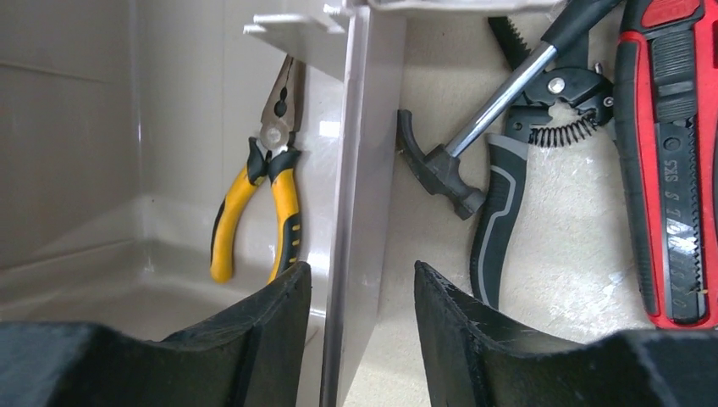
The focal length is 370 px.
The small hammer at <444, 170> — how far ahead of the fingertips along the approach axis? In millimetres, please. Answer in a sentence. Along the gripper's pointing direction, the small hammer at <444, 170> lies ahead of the fingertips by 61 mm.
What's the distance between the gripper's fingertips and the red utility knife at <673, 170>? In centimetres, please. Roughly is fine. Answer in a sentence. The separation between the fingertips and the red utility knife at <673, 170> measures 13 cm.
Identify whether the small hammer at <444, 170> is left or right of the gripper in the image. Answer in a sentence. In this image, the small hammer at <444, 170> sits on the gripper's right.
